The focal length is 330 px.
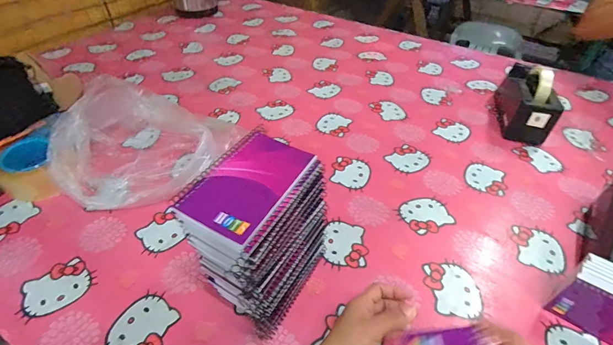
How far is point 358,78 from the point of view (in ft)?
2.933

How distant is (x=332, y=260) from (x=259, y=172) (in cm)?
21.4

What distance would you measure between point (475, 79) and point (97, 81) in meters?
0.900

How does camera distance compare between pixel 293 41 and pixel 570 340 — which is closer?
pixel 570 340

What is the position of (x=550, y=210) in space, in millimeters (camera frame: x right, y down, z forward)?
(419, 65, 568)

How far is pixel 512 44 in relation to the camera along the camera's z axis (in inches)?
78.32

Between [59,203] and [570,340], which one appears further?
[59,203]

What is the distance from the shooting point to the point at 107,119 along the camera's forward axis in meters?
0.637

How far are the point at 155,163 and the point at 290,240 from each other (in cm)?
37.5

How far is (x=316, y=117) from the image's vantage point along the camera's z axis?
75.4cm

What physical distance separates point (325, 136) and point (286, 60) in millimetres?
366

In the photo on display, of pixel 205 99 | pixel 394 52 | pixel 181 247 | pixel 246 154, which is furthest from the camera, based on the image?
pixel 394 52

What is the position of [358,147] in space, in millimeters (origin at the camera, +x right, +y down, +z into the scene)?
(105, -51, 679)

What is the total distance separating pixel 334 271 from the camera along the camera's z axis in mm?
479

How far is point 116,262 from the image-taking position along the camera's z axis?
0.482 metres

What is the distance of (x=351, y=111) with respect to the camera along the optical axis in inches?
30.54

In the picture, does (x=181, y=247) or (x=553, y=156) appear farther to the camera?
(x=553, y=156)

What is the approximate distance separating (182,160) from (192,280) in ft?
0.788

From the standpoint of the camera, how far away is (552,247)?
1.682 feet

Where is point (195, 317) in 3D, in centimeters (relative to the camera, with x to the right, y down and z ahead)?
(-14.3, 18.6, 42.7)

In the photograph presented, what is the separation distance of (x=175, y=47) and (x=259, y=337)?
90.6cm

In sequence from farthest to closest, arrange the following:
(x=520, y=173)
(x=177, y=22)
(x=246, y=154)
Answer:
(x=177, y=22) → (x=520, y=173) → (x=246, y=154)

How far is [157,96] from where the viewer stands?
0.709 m
